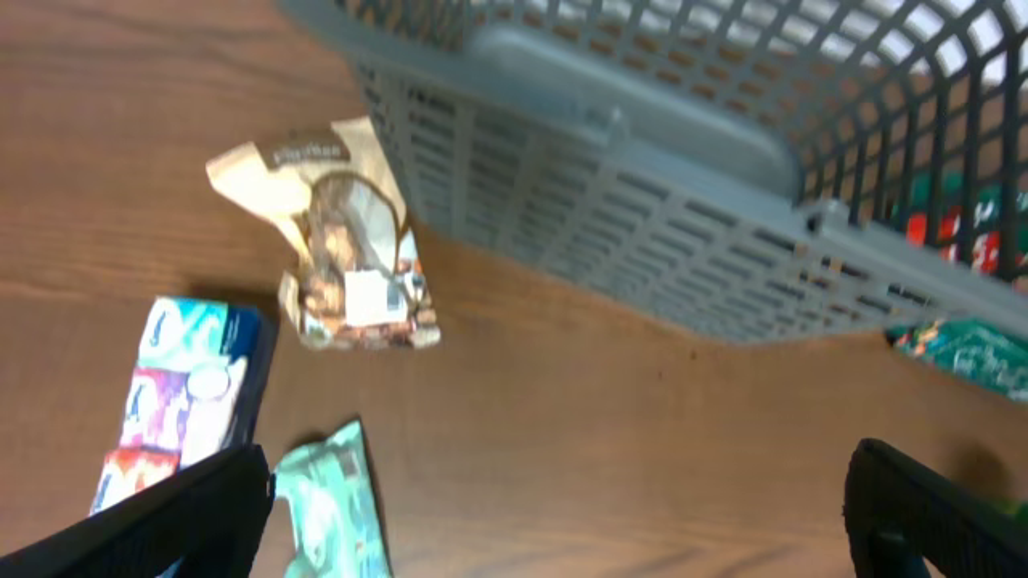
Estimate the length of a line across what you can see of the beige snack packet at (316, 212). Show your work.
Real size ≈ 19.4 cm
Endpoints: (284, 137), (374, 347)
Apparent size = √((374 - 284)² + (347 - 137)²) = 228 px
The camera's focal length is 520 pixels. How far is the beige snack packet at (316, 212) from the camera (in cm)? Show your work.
Depth = focal length × real size / apparent size = 520 × 19.4 / 228 = 44.2 cm
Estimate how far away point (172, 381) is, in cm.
35.2
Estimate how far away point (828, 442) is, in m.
0.480
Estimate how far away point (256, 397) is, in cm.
39.8
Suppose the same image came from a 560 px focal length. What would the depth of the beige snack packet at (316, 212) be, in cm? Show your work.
Depth = focal length × real size / apparent size = 560 × 19.4 / 228 = 47.6 cm
